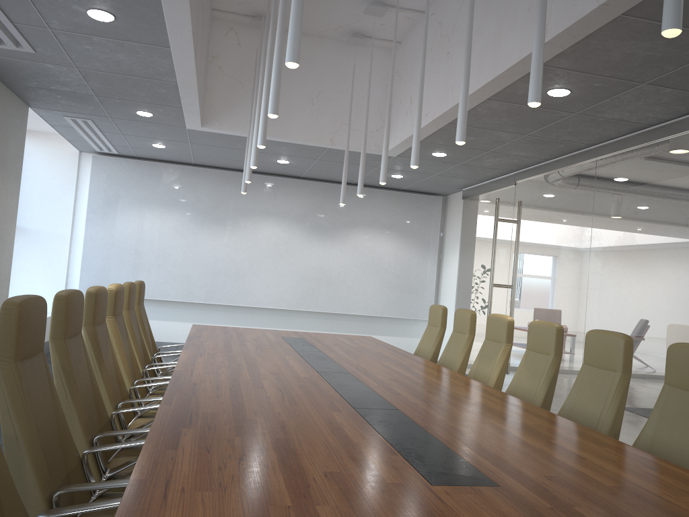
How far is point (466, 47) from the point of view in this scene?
423cm

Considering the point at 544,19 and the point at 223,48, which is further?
the point at 223,48

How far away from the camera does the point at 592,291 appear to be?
713cm

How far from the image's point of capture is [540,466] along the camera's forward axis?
2.45 m

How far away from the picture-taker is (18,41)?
18.3ft

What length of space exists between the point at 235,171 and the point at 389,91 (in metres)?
5.50

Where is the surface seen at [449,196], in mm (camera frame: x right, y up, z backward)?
(2108, 1246, -11947)

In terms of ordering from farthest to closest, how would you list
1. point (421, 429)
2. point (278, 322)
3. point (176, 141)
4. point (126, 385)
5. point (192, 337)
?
point (278, 322)
point (176, 141)
point (192, 337)
point (126, 385)
point (421, 429)

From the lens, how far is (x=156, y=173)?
35.4 feet

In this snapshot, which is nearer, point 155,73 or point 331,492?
point 331,492

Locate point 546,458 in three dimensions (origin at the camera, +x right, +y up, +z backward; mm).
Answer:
(877, -868, -2597)

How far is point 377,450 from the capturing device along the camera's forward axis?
248 centimetres

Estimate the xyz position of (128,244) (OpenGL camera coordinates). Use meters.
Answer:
(-3.87, 0.26, -10.66)

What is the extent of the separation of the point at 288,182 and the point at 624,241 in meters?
6.38

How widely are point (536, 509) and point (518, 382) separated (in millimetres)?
3159

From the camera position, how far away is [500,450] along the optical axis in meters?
2.67

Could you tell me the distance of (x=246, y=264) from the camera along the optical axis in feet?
36.4

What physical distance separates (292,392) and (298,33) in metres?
2.01

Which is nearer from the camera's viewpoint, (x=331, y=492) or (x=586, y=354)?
(x=331, y=492)

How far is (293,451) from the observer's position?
237 centimetres

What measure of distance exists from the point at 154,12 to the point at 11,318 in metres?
3.03

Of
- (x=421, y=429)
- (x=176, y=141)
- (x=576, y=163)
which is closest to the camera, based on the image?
(x=421, y=429)

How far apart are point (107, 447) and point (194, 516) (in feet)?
4.70
